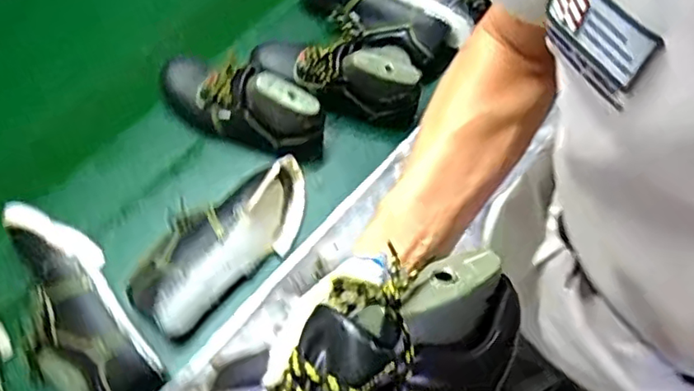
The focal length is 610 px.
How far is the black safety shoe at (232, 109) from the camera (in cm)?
93.7
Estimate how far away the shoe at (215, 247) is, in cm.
86.5
